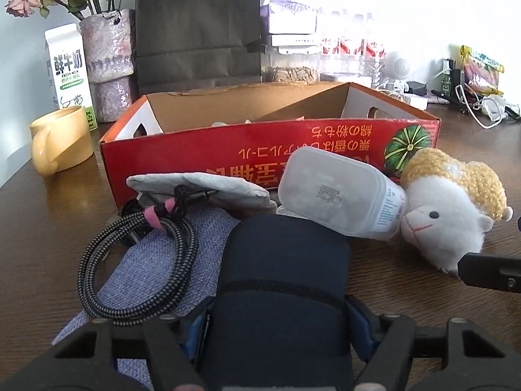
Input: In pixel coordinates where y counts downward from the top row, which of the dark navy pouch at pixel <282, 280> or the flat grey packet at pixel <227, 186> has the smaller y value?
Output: The flat grey packet.
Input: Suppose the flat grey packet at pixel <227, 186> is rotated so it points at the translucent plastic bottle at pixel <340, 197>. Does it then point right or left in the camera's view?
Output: Right.
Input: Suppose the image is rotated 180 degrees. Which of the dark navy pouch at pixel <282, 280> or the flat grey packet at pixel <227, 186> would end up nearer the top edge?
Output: The dark navy pouch.
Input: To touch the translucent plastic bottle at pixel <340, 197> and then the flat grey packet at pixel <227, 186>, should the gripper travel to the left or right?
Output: Left.
